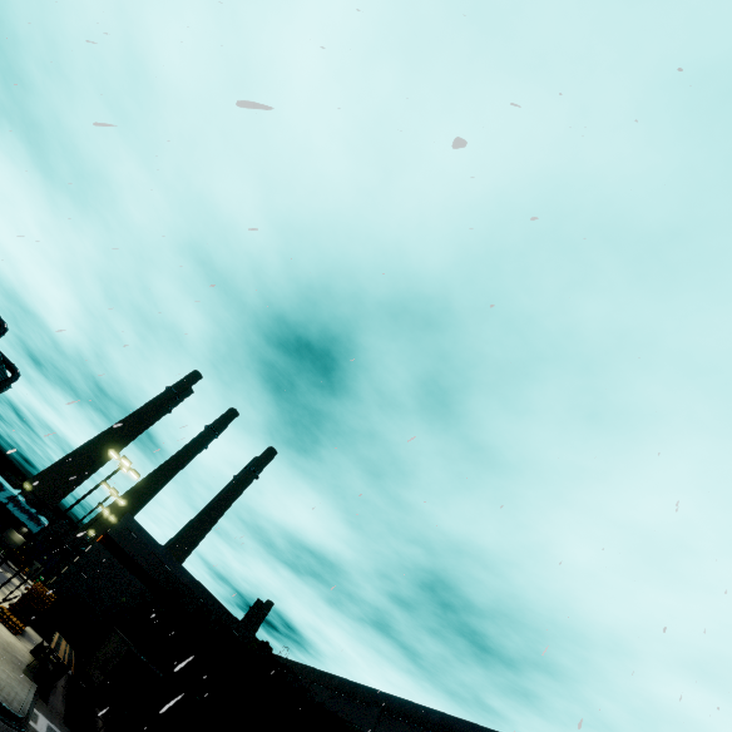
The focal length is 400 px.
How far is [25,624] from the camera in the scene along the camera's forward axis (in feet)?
98.5

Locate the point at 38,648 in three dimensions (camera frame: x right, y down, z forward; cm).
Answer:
(-2215, 1894, 2756)

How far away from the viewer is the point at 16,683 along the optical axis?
19.9 meters

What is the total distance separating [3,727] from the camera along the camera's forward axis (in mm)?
15600

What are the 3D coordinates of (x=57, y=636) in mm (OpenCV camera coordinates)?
(-21864, 18938, 28831)

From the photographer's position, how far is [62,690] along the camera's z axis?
27806mm

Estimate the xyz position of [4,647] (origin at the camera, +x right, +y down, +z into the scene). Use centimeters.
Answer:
(-2103, 1623, 2371)

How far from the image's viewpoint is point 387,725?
87.6ft

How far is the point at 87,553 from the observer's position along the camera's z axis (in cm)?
3979

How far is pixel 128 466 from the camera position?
82.7ft

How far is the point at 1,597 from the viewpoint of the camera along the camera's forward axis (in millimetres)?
37093

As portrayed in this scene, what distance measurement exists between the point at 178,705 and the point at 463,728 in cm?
1698

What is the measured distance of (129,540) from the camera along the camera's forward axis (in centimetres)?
4214

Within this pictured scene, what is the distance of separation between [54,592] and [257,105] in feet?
166
